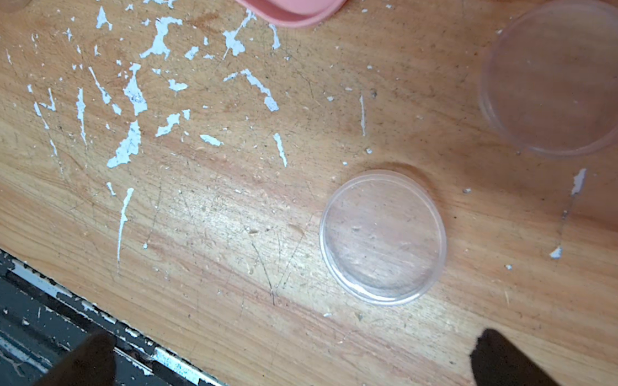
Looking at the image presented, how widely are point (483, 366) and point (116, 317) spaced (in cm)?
25.1

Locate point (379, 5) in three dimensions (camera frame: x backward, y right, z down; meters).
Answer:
(-0.189, 0.038, -0.094)

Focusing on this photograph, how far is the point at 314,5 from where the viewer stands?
19.6cm

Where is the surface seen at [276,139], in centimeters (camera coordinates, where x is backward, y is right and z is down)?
(-21.8, -2.0, -3.1)

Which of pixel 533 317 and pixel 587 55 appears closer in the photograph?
pixel 587 55

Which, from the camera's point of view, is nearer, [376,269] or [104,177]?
[376,269]

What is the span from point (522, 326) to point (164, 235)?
0.696ft

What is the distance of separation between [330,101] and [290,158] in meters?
0.039

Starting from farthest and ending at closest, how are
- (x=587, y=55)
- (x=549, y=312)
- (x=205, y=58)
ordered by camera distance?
(x=205, y=58), (x=549, y=312), (x=587, y=55)

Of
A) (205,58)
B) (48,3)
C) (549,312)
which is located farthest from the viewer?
(48,3)

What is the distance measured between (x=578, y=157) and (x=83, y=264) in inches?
12.35

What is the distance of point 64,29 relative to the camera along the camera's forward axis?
248mm

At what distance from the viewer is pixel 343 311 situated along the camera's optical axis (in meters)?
0.223

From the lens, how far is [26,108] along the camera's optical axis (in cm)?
26.9

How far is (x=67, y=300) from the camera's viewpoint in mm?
289

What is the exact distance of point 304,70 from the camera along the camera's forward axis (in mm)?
206

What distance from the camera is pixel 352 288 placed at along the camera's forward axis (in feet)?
0.720

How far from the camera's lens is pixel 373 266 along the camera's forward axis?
0.214 metres

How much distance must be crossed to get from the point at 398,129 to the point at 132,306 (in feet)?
0.698

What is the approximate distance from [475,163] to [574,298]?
2.89 inches

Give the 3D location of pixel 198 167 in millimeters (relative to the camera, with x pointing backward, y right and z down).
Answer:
(-235, -71, -16)

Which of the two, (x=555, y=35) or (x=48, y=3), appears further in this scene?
(x=48, y=3)

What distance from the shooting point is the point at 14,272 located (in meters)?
0.302
